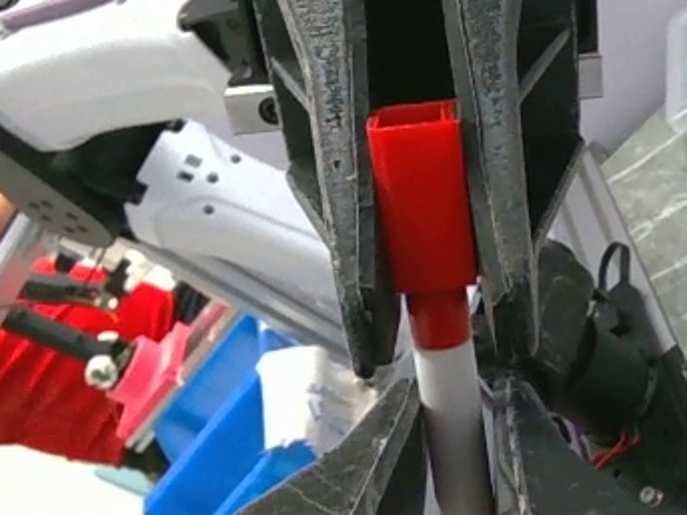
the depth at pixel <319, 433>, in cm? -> 75.3 cm
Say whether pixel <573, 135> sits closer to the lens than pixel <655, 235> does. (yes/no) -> yes
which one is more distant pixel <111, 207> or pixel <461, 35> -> pixel <111, 207>
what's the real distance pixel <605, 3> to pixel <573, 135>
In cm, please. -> 57.9 cm
